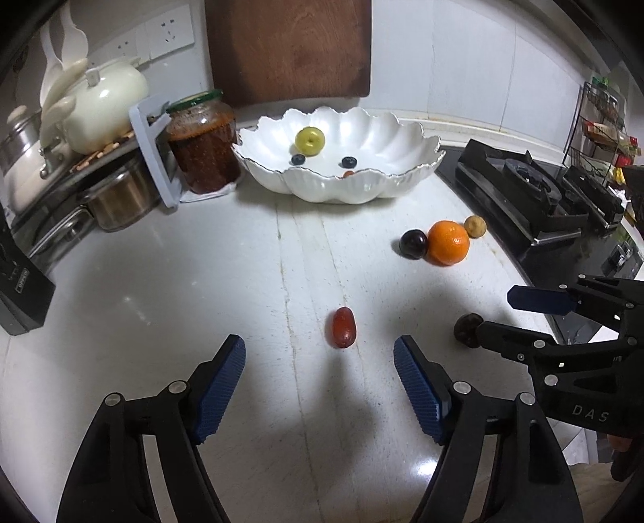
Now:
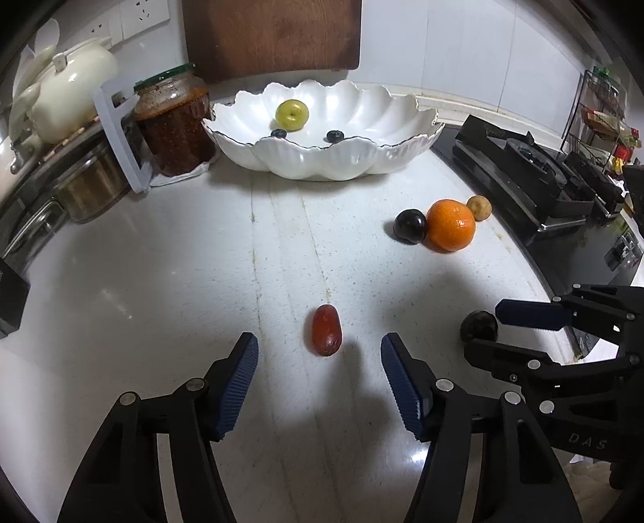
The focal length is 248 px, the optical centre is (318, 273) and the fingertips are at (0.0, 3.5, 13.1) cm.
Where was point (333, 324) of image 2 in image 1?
[350, 322]
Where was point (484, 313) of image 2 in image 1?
[474, 315]
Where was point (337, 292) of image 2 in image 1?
[352, 298]
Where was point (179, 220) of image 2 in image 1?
[211, 234]
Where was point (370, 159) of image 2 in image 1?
[380, 186]
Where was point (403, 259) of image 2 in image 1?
[407, 272]
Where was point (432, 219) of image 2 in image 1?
[432, 237]
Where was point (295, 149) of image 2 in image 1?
[317, 179]
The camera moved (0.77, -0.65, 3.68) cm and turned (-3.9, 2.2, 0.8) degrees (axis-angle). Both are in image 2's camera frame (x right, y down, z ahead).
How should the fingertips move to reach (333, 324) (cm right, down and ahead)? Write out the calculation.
Same point in image 1: (350, 322)
Lens distortion: small
Without the rotation = (350, 322) rotated by (3.9, -2.2, -0.8) degrees = (341, 304)
Disparity in y = 304 - 324 = -20 px
Pixels from centre = 304 - 273 = 31 px
Depth = (focal length · move down - pixels from centre · move ahead) / disparity = (248 · (-0.65) - 31 · 3.68) / (-20) = (-161.2 - 114.08) / (-20) = -275.28 / (-20) = 13.8 cm
Right of the camera = (x - centre x) · depth / focal length = (333 - 318) · 13.8 / 248 = 0.8 cm
Down from the camera = (y - centre y) · depth / focal length = (324 - 273) · 13.8 / 248 = 2.8 cm
From the fingertips = (right, down, depth) - fingertips = (0.8, 2.8, 13.8) - (0.0, 3.5, 13.1) = (0.8, -0.7, 0.7) cm
Is that point where the fingertips would close? maybe
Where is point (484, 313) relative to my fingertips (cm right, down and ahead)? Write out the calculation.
Same point in image 1: (474, 315)
Lens distortion: significant, but it mostly cancels in the depth
Without the rotation = (474, 315) rotated by (3.9, -2.2, -0.8) degrees = (460, 295)
Disparity in x = 460 - 484 = -24 px
Pixels from centre = 460 - 318 = 142 px
Depth = (focal length · move right - pixels from centre · move ahead) / disparity = (248 · 0.77 - 142 · 3.68) / (-24) = (190.96 - 522.56) / (-24) = -331.6 / (-24) = 13.8 cm
Right of the camera ≈ 11.2 cm
Down from the camera ≈ 2.7 cm
From the fingertips = (right, down, depth) - fingertips = (11.2, 2.7, 13.8) - (0.0, 3.5, 13.1) = (11.2, -0.8, 0.7) cm
Is that point where the fingertips would close? no
